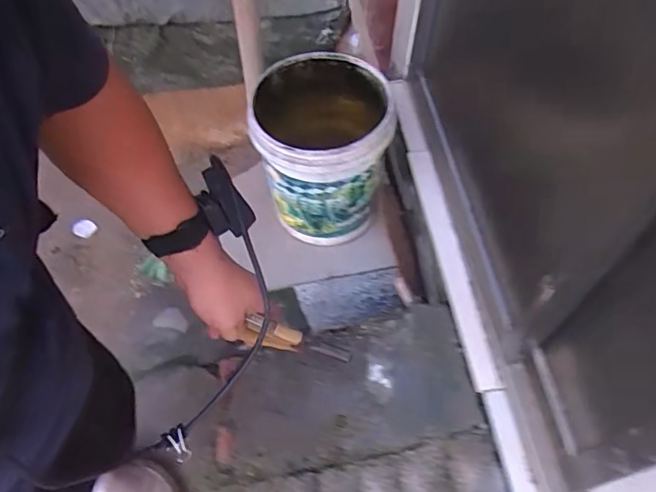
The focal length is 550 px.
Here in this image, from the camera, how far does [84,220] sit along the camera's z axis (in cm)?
157.5

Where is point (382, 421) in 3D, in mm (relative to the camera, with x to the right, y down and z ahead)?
(103, 335, 1044)

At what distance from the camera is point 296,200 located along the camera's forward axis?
1.244 metres

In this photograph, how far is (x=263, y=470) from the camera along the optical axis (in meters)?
1.090

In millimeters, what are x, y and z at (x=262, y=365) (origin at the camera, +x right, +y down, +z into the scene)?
(-144, 261, 1194)

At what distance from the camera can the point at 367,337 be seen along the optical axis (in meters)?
1.144

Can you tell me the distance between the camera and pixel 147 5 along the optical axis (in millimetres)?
1825

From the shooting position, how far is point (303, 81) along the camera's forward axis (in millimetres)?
1270

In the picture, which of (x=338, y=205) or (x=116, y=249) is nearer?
(x=338, y=205)

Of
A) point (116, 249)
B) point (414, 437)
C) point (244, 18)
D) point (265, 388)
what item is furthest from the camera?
point (116, 249)

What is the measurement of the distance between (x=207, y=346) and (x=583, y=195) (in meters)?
0.998

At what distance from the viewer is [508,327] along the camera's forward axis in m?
1.032

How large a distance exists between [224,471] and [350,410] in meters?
0.289

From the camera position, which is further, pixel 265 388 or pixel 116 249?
pixel 116 249

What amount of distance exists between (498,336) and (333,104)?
0.637m

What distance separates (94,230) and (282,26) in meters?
1.025

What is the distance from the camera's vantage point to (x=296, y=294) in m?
1.350

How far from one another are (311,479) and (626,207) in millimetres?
985

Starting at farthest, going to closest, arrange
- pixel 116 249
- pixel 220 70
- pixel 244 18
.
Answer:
pixel 220 70 > pixel 116 249 > pixel 244 18

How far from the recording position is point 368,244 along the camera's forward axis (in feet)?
4.458

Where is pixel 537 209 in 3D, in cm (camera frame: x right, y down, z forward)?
(55.6, -9.8, 145.8)

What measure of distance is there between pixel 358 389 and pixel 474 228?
0.412 m

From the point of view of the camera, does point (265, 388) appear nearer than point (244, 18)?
Yes
